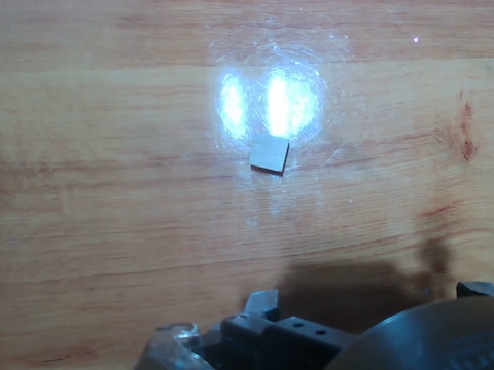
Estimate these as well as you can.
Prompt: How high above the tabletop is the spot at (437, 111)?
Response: Approximately 0.0 centimetres.

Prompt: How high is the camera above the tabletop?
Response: Approximately 42.6 centimetres.

